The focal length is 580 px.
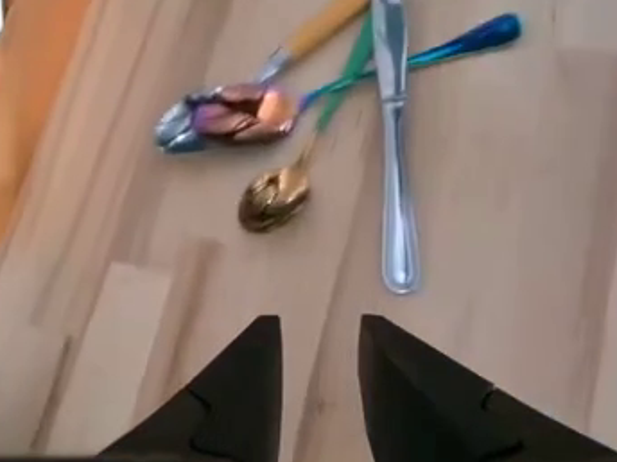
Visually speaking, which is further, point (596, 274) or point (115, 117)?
point (115, 117)

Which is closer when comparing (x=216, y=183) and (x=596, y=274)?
(x=596, y=274)

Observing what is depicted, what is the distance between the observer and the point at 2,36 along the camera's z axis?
1.274ft

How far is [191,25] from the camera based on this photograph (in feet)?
1.251

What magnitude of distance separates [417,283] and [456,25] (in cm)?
16.1

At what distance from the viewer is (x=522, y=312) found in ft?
1.017

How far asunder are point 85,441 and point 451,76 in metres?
0.298

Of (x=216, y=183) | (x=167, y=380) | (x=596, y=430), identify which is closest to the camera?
(x=596, y=430)

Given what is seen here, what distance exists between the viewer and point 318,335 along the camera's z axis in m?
0.317

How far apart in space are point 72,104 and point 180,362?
7.34 inches

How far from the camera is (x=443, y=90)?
0.349 m

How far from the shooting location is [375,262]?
1.067ft

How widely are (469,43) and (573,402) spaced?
0.208 meters

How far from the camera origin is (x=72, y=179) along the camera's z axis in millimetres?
360

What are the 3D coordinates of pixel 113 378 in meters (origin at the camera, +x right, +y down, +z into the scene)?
(-0.111, 0.085, 0.322)

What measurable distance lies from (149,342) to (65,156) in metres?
0.136

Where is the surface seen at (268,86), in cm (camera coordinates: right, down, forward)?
(-2.5, -8.6, 34.8)

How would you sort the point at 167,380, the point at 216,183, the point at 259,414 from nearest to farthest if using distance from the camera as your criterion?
the point at 259,414, the point at 167,380, the point at 216,183

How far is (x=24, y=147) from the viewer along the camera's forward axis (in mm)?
364

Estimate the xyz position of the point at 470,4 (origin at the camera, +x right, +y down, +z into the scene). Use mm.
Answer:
(98, -138, 363)

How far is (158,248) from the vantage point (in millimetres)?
341

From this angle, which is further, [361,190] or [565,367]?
[361,190]

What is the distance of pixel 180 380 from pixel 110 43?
0.751ft
